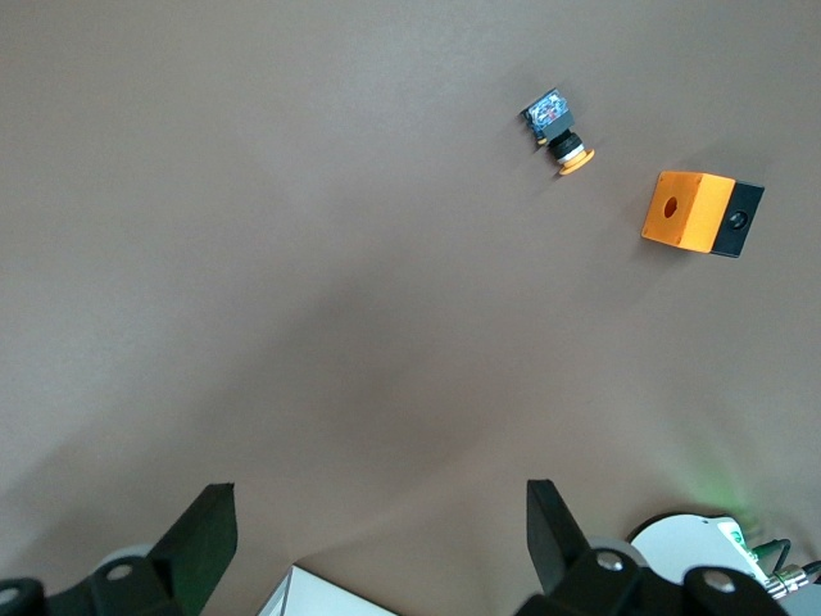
up-down alignment to the orange-and-black cube, tool frame: Up by 11.3 cm
lateral and vertical TCP move to the yellow-capped button: Right by 15.9 cm and up by 19.5 cm
the orange-and-black cube left-right offset relative to the gripper: Right by 28.6 cm
